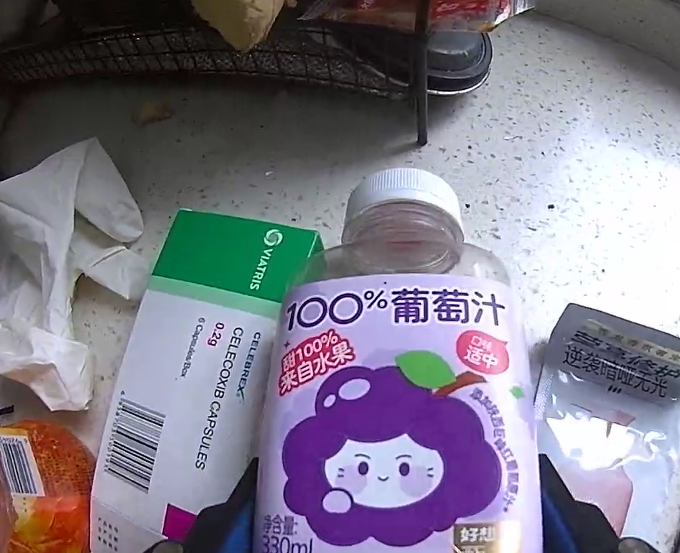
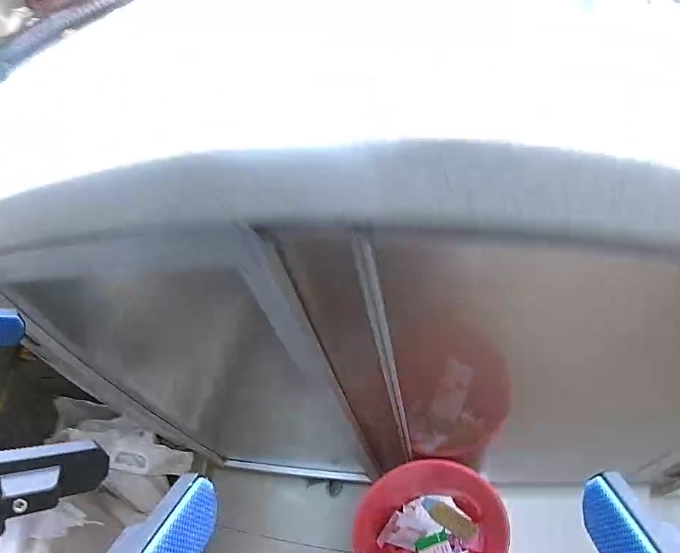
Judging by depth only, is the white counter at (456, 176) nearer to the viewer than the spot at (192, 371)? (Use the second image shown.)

yes

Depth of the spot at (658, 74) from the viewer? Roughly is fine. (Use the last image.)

roughly 15 cm

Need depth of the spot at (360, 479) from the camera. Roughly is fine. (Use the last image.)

roughly 71 cm

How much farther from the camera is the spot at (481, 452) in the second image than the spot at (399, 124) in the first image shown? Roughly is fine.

32 cm

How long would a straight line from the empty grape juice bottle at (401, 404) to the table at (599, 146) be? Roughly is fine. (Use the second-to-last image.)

roughly 16 cm

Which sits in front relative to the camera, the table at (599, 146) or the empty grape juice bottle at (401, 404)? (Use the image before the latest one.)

the empty grape juice bottle

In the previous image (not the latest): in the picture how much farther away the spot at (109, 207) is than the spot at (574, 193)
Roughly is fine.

roughly 3 cm

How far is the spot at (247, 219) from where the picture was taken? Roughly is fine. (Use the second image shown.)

roughly 18 cm

